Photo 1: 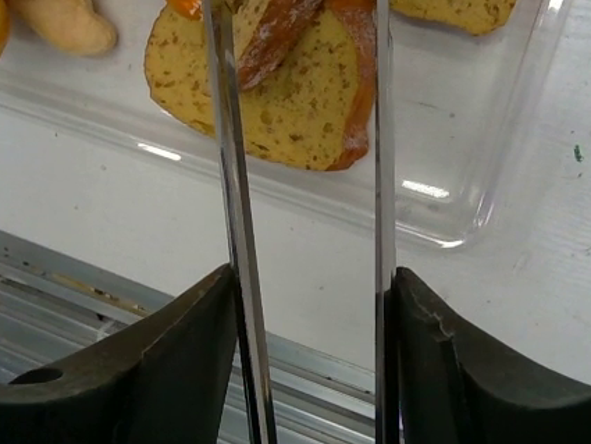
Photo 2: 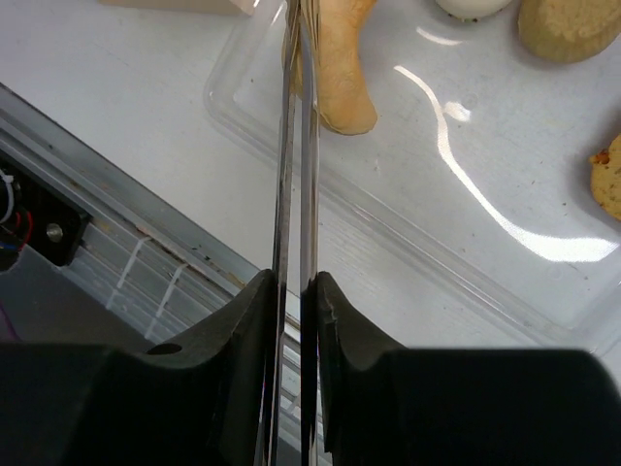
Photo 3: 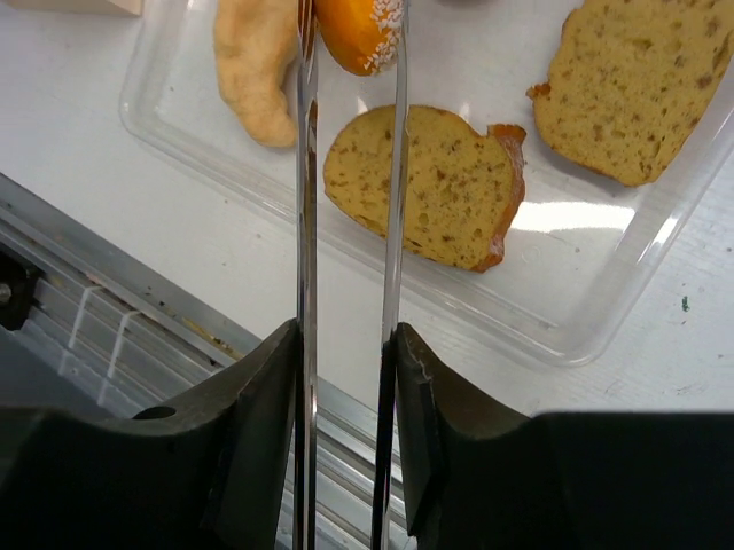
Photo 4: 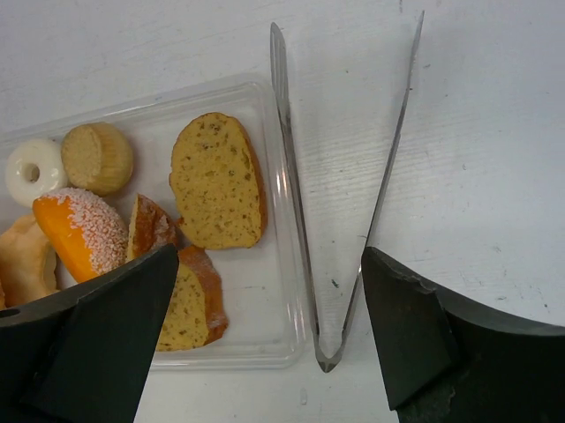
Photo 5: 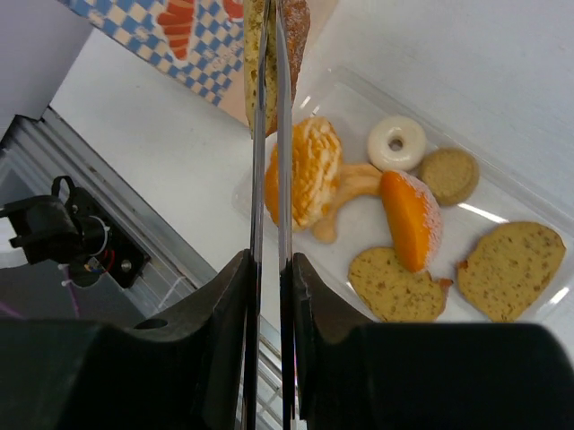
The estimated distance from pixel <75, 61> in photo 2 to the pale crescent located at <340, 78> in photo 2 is 30 centimetres.
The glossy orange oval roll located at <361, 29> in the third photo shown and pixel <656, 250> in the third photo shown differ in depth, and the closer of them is the glossy orange oval roll located at <361, 29> in the third photo shown.
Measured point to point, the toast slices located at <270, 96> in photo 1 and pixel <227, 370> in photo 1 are 17 centimetres apart.
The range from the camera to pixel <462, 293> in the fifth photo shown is 41 centimetres.
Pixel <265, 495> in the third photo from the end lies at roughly 8 centimetres from the camera.
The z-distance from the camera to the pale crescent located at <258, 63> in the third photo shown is 28 centimetres.
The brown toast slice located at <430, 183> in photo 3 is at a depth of 26 centimetres.
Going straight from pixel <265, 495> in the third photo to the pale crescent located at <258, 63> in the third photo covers 27 centimetres.
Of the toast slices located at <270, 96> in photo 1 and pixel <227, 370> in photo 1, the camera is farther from the toast slices located at <270, 96> in photo 1.
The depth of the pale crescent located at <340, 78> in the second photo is 21 centimetres.
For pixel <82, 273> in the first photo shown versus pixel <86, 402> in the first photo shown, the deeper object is pixel <82, 273> in the first photo shown.
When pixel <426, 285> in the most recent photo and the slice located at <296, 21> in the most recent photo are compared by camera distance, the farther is pixel <426, 285> in the most recent photo.
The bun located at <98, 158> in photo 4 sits 29 centimetres from the camera.
